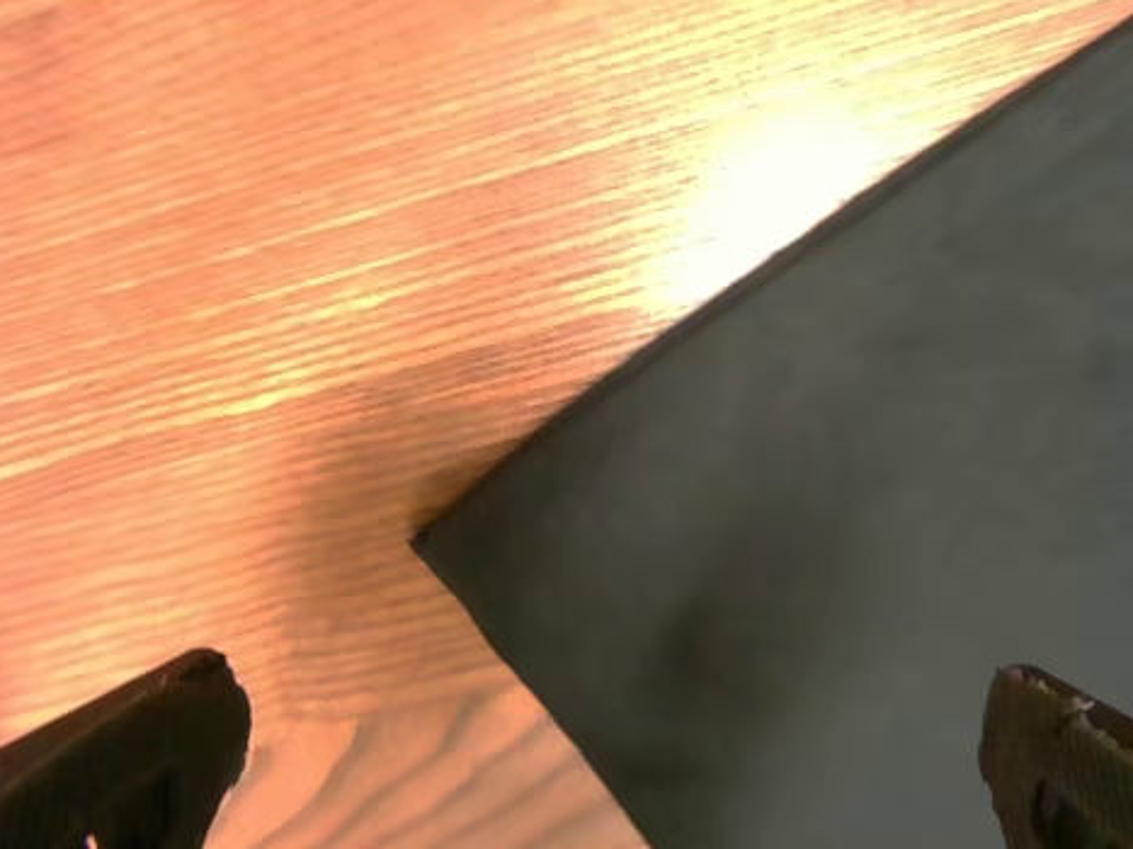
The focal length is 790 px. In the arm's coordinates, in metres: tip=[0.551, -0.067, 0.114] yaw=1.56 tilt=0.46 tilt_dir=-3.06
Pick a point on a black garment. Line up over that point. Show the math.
Black garment: pixel (995, 445)
Spot straight below the gripper: (628, 540)
Error right in the image ≈ 0.096 m
Error up in the image ≈ 0.026 m
Image right, in the arm's axes = (cos(yaw), sin(yaw)) = (cos(1.56), sin(1.56)) = (0.011, 1.000)
Image up, in the arm's axes = (-sin(yaw), cos(yaw)) = (-1.000, 0.011)
Move = error right · image right + error up · image up = 0.096 · (0.011, 1.000) + 0.026 · (-1.000, 0.011) = (-0.025, 0.096) m
Goal = tip + move = (0.551, -0.067) + (-0.025, 0.096) = (0.526, 0.029) m
Length of the move = √((-0.025)² + 0.096²) = 0.099 m
Lined up to begin with (within 0.02 m)? 0.099 ≥ 0.02, so no
